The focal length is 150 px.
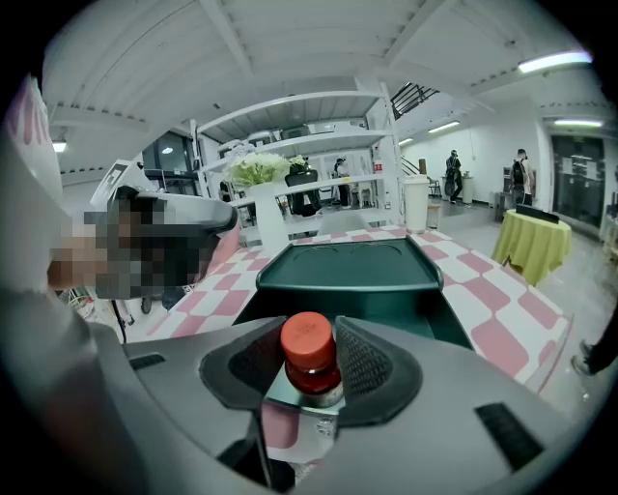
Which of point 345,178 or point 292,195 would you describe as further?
point 292,195

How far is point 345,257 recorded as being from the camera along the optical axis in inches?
9.28

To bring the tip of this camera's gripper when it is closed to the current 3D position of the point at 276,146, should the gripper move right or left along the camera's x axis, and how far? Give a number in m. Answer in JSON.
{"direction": "left", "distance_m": 0.303}

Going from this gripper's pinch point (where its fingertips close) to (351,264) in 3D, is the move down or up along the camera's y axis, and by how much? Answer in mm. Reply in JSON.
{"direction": "up", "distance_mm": 24}

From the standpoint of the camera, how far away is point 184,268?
13.1cm

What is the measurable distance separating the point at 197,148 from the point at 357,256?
1778 millimetres

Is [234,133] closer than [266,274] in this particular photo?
No

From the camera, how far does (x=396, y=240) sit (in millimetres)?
254

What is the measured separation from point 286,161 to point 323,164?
625.4 cm

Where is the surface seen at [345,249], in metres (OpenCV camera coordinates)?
(0.063, 0.009, 0.262)

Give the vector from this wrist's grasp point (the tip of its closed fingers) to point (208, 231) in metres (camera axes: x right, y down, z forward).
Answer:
(-0.092, -0.066, 0.017)

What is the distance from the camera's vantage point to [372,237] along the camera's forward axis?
19.35 inches

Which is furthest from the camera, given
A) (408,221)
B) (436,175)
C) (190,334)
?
(436,175)

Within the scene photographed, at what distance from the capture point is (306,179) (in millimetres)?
2134

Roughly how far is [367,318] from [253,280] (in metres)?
0.29

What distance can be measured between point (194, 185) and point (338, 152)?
6.11 m

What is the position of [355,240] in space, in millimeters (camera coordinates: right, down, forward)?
(157, -17, 495)

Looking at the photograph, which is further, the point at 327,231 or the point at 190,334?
the point at 327,231

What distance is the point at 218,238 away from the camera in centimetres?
15.8

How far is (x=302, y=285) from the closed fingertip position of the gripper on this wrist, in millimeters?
80

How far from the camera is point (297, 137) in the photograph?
1127 millimetres

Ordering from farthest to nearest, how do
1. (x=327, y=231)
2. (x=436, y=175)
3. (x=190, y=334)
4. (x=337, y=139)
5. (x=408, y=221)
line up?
(x=436, y=175)
(x=337, y=139)
(x=327, y=231)
(x=408, y=221)
(x=190, y=334)

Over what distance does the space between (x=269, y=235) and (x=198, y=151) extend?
58.66 inches

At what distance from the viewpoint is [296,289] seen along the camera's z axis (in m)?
0.19

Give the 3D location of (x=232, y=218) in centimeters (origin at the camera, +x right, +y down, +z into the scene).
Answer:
(-7.8, -2.6, 13.2)

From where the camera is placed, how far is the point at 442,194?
3.62 meters

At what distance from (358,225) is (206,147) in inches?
325.32
